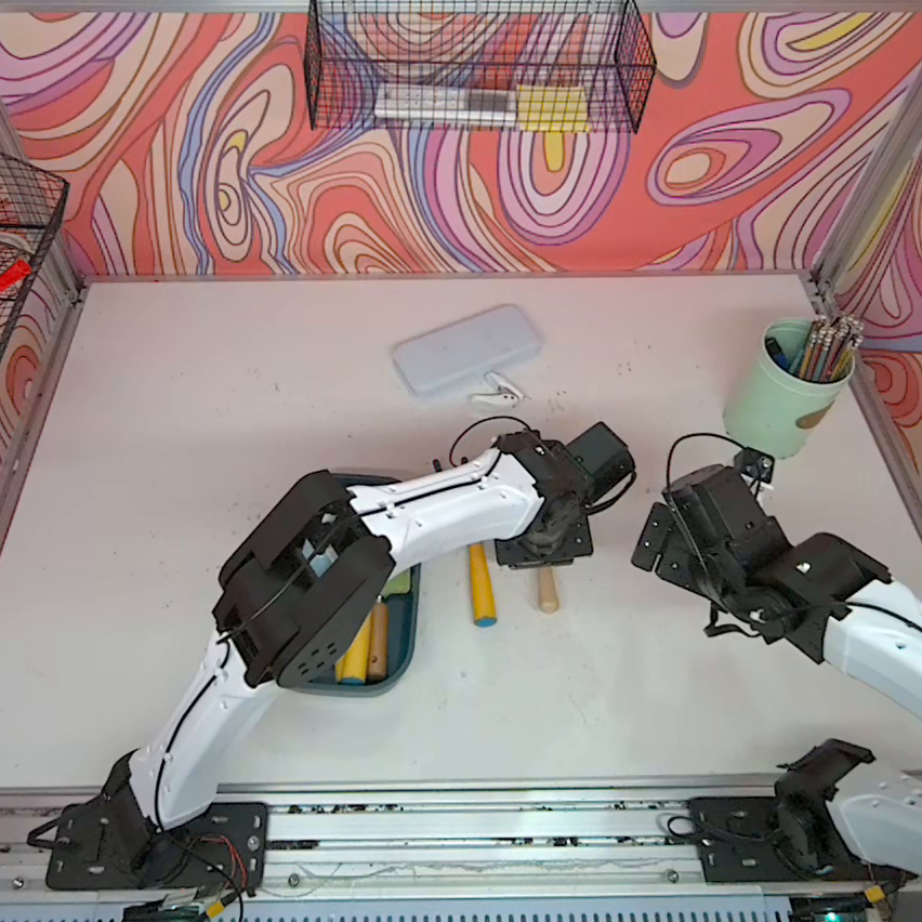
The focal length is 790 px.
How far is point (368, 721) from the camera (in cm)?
83.8
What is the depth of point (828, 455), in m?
1.027
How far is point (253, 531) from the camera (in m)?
0.567
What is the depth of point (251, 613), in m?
0.552
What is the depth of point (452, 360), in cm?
111.3
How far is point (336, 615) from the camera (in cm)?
52.0
